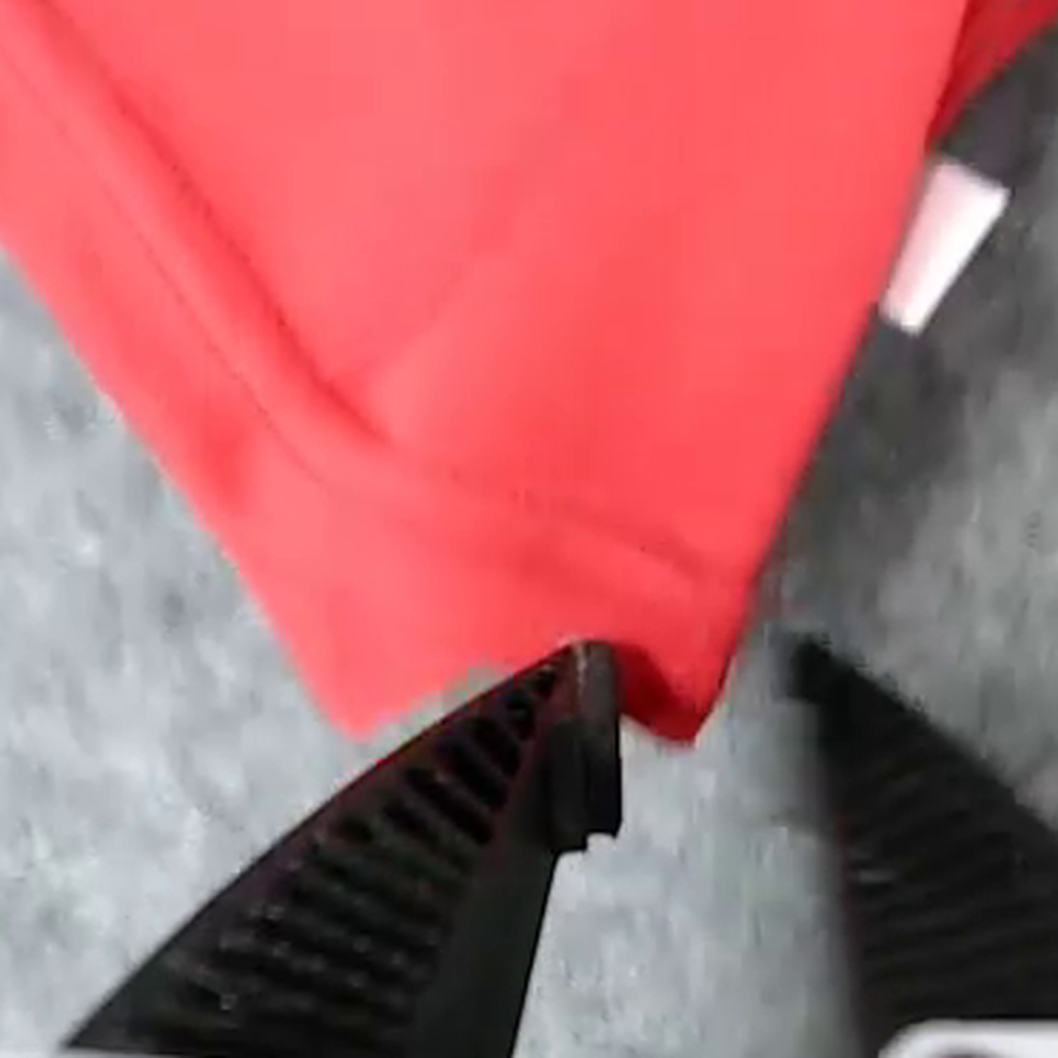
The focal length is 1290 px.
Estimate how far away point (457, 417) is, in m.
0.136
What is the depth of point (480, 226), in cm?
13.7
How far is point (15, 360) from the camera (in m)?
0.143
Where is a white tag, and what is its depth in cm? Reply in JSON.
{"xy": [959, 212], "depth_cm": 11.7}
